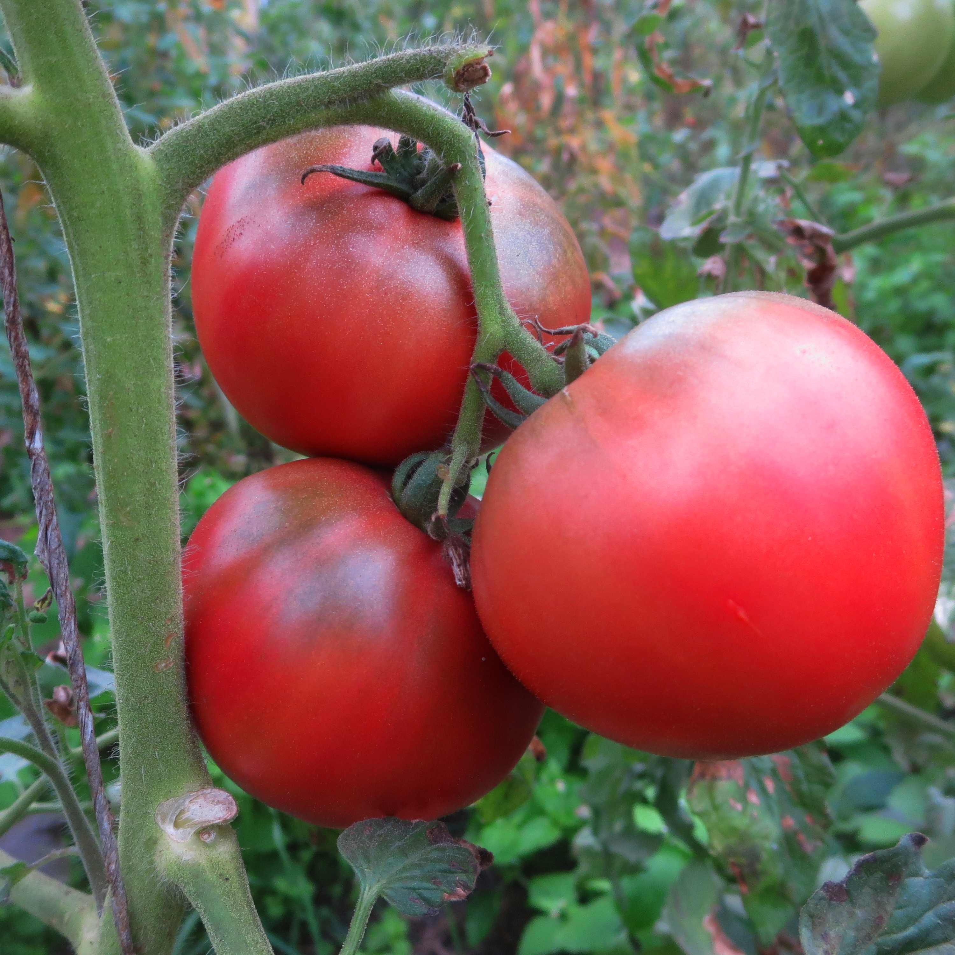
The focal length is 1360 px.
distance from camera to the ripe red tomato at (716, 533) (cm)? About 21.9 cm.
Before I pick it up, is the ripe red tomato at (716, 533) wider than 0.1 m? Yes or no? no
